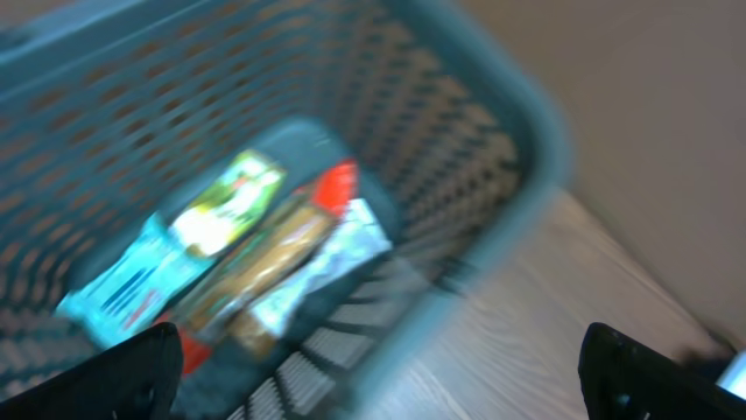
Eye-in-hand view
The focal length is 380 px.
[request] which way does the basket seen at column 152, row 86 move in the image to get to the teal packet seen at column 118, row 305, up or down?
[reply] down
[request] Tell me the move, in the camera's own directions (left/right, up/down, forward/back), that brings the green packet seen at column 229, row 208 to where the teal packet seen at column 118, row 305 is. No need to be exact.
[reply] 9 centimeters left, then 10 centimeters down, then 5 centimeters back
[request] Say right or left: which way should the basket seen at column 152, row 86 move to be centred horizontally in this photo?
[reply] right
